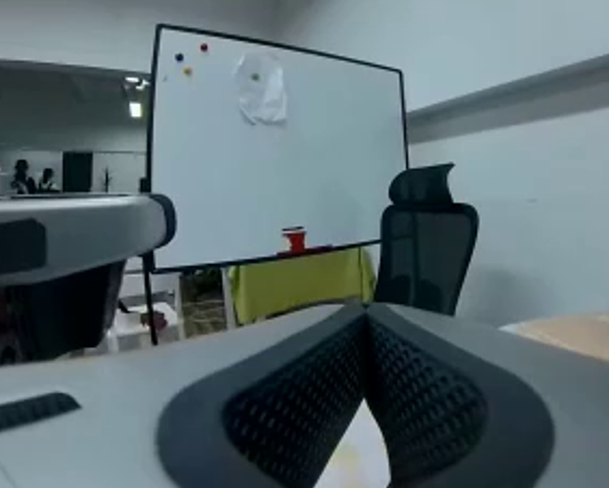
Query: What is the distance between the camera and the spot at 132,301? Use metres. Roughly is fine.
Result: About 1.75 metres
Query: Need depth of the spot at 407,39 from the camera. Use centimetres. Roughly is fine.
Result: About 146 centimetres
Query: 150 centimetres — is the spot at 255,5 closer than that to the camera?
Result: Nope
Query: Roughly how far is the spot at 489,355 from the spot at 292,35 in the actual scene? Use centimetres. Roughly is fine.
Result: About 322 centimetres
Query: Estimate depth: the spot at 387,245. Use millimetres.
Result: About 1381 millimetres
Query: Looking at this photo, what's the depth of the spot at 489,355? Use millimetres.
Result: About 75 millimetres
